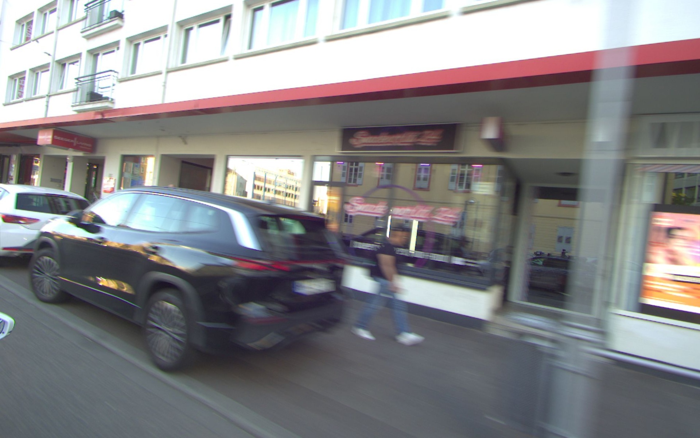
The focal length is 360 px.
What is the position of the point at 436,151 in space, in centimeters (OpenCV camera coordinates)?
(150, -131, 633)

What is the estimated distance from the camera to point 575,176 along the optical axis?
642 centimetres

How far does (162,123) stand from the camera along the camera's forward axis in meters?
9.22

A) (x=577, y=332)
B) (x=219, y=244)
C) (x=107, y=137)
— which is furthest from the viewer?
(x=107, y=137)

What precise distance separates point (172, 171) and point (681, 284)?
1232cm

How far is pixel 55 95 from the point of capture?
50.3ft

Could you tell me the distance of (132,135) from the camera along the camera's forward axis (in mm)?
11440

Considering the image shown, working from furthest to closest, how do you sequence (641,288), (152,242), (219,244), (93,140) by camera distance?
(93,140), (641,288), (152,242), (219,244)

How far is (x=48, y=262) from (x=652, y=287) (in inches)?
316

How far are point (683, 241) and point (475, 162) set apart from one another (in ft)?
9.54

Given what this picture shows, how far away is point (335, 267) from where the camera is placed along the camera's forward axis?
369 centimetres

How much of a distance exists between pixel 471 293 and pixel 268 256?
4.14m

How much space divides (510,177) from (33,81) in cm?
2204

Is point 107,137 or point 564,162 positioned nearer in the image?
point 564,162

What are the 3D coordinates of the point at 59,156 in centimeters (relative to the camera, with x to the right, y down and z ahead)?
(-1199, -285, 1475)

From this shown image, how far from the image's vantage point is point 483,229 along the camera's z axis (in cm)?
2822

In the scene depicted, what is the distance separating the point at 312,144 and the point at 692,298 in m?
6.77

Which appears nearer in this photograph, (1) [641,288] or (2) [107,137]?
(1) [641,288]

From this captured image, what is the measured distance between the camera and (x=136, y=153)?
11.8 m

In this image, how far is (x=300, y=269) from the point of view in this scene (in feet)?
10.7

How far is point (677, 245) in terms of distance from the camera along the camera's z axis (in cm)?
474

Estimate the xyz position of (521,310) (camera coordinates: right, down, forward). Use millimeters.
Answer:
(3539, 1623, 7479)
